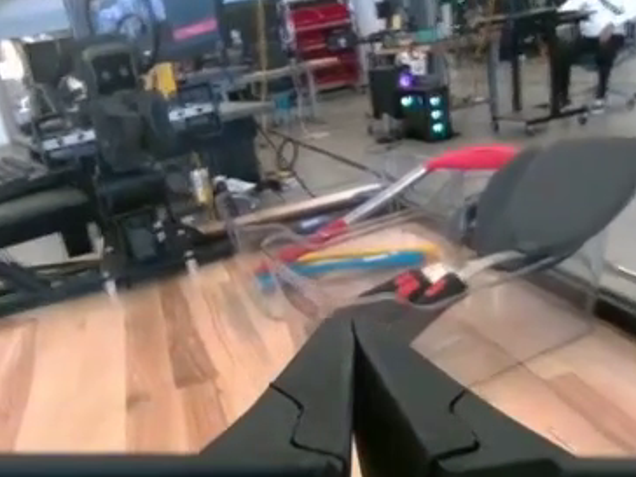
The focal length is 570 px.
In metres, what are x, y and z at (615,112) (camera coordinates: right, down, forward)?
(2.662, -1.126, 5.161)

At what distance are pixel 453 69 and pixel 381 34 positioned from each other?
78.9 centimetres

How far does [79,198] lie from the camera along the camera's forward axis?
41.06 inches

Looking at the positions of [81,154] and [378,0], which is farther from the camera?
[378,0]

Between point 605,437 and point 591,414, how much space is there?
24mm

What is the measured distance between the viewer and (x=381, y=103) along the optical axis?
5572 mm

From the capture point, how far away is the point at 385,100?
218.61 inches

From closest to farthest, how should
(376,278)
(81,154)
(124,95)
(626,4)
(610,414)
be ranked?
(610,414), (124,95), (376,278), (81,154), (626,4)

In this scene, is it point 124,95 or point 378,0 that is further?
point 378,0

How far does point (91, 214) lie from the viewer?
1.054 metres

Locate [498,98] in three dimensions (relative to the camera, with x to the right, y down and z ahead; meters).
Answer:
(1.754, -1.361, 5.591)

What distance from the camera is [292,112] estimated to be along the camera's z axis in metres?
5.496

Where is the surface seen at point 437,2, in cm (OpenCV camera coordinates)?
(108.1, -214.2, 519.5)

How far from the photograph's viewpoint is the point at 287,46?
5232 millimetres

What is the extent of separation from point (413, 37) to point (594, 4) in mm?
1591

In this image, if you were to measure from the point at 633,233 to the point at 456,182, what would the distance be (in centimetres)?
253.6

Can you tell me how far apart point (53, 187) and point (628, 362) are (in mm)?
1024

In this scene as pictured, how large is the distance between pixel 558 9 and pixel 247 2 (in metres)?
2.751

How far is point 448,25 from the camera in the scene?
5.188m

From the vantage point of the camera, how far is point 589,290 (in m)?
0.495

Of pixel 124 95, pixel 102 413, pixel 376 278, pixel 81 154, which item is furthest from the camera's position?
pixel 81 154

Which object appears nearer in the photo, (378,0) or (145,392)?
(145,392)

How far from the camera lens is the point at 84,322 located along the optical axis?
25.54 inches
